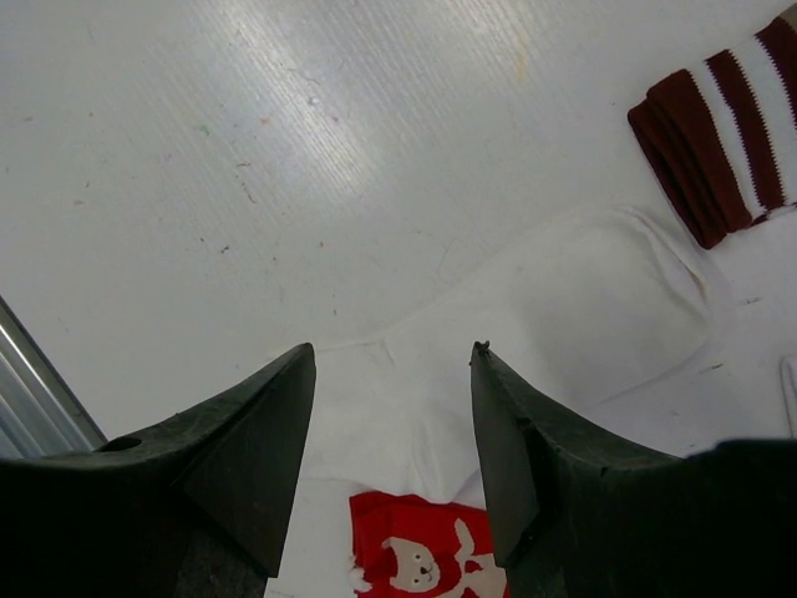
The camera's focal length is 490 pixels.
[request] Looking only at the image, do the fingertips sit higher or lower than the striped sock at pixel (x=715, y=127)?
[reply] lower
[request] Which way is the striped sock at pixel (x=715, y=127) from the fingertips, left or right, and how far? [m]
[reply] 0.133 m right
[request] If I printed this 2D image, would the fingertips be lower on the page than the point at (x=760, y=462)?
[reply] no
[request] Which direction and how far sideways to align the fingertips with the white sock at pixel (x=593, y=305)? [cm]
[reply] 9.7 cm right
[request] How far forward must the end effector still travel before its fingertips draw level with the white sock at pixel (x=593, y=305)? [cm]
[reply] 7.2 cm
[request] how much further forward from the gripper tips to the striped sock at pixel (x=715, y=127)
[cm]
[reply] 10.4 cm
